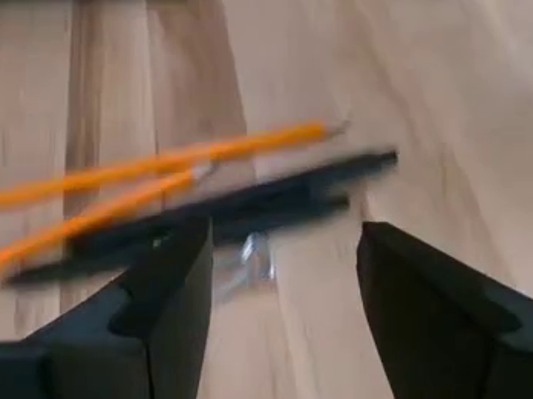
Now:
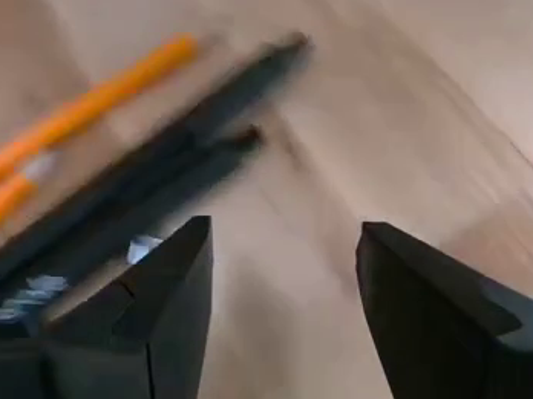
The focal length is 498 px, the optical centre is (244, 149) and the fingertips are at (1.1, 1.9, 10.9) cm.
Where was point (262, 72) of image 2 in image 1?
[363, 163]
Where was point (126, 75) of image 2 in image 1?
[272, 134]
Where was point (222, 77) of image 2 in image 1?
[336, 158]
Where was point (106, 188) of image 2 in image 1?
[240, 201]
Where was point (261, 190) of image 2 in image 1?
[335, 239]
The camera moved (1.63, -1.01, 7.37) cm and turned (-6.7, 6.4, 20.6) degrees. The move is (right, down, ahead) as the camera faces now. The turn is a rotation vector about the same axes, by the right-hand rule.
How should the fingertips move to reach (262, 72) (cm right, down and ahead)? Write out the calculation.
Match in image 1: (363, 163)
Lens distortion: small
With the camera's turn undone = (363, 163) rotated by (6.7, -6.4, -20.6) degrees = (294, 74)
Disparity in x = 294 - 262 = 32 px
Pixels from centre = 294 - 244 = 50 px
Depth = (focal length * move right - pixels from centre * move ahead) / disparity = (498 * 1.63 - 50 * 7.37) / 32 = (811.74 - 368.5) / 32 = 443.24 / 32 = 13.9 cm
Right of the camera = (x - centre x) * depth / focal length = (262 - 244) * 13.9 / 498 = 0.5 cm
Down from the camera = (y - centre y) * depth / focal length = (72 - 149) * 13.9 / 498 = -2.1 cm
From the fingertips = (right, down, depth) - fingertips = (0.5, -2.1, 13.9) - (1.1, 1.9, 10.9) = (-0.6, -4.0, 3.0) cm
Would closing now pinch that exact spot? no
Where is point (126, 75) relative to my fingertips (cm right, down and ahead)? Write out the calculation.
Match in image 1: (272, 134)
Lens distortion: small
With the camera's turn undone = (272, 134) rotated by (6.7, -6.4, -20.6) degrees = (200, 77)
Disparity in x = 200 - 126 = 74 px
Pixels from centre = 200 - 244 = -44 px
Depth = (focal length * move right - pixels from centre * move ahead) / disparity = (498 * 1.63 - (-44) * 7.37) / 74 = (811.74 - (-324.28)) / 74 = 1136.02 / 74 = 15.4 cm
Right of the camera = (x - centre x) * depth / focal length = (126 - 244) * 15.4 / 498 = -3.6 cm
Down from the camera = (y - centre y) * depth / focal length = (75 - 149) * 15.4 / 498 = -2.3 cm
From the fingertips = (right, down, depth) - fingertips = (-3.6, -2.3, 15.4) - (1.1, 1.9, 10.9) = (-4.7, -4.2, 4.5) cm
Would closing now pinch that exact spot? no
